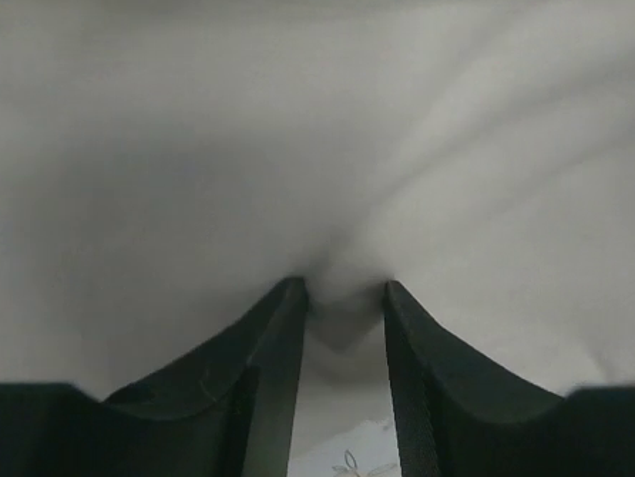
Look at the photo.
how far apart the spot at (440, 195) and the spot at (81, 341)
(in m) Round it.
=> 0.10 metres
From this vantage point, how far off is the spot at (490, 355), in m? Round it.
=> 0.17 metres
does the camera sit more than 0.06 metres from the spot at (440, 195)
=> Yes
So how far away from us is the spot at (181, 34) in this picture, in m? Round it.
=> 0.11 metres
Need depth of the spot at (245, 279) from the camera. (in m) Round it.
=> 0.14 metres
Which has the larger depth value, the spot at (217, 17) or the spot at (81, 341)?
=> The spot at (81, 341)
